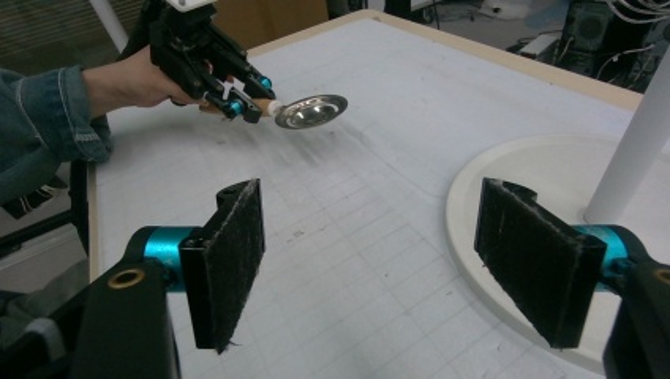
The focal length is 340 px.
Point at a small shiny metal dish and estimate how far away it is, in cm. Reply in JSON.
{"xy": [313, 111], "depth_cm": 33.8}
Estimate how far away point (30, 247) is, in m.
1.325
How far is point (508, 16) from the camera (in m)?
2.203
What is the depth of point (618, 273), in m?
0.068
